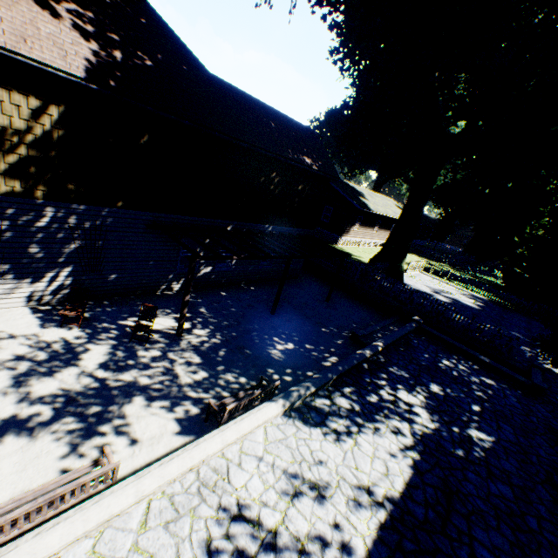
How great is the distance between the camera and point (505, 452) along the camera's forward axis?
7609 mm

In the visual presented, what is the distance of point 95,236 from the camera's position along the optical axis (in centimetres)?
949

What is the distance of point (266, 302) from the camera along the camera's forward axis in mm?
14352

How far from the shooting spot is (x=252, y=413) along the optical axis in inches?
235

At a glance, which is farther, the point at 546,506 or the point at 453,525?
the point at 546,506

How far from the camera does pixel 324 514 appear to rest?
4836 mm

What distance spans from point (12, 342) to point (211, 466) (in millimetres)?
6733

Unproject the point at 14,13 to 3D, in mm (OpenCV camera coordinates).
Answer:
(-6535, -6557, 6891)

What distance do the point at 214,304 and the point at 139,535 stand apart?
9.11m

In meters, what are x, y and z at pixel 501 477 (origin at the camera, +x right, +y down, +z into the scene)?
(5.39, 4.80, 6.75)

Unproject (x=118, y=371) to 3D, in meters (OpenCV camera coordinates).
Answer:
(-4.42, 2.55, 7.66)

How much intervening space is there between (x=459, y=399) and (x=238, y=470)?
7976mm

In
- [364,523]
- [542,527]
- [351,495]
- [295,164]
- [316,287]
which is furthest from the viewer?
[316,287]

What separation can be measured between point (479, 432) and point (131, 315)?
11789mm

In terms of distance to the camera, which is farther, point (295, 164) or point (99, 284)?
point (295, 164)

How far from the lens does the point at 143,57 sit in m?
9.54

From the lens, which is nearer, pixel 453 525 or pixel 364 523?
pixel 364 523

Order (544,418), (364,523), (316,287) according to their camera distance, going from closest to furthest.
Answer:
(364,523)
(544,418)
(316,287)

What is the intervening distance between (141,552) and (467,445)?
25.7 ft

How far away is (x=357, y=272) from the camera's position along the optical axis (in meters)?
18.8

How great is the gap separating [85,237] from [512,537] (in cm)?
1327

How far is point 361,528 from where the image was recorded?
4.80m

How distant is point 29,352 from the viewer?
741 centimetres
